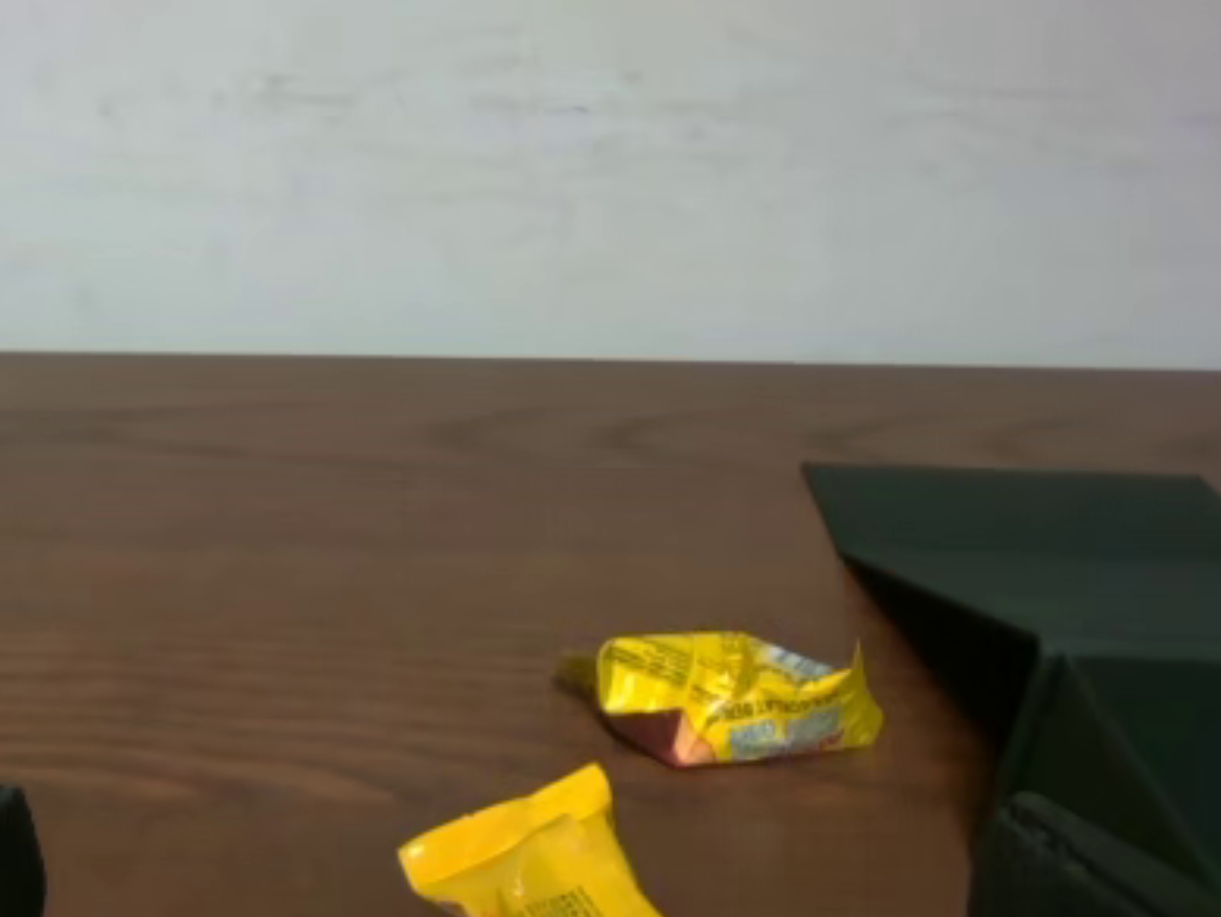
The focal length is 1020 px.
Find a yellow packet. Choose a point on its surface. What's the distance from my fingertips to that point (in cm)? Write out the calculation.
Where the fingertips would meet: at (489, 842), depth: about 9.5 cm
Yellow packet: at (714, 698), depth: about 33.1 cm
Ahead = object depth - fingertip depth = 33.1 - 9.5 = 23.6 cm
Right of the fingertips: about 7.0 cm
Down from the fingertips: about 3.7 cm
Distance = sqrt(ahead^2 + right^2 + down^2) = sqrt(23.6^2 + 7.0^2 + 3.7^2) = 24.9 cm
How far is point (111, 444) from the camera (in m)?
0.524
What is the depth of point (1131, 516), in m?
0.472
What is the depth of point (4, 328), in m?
0.642
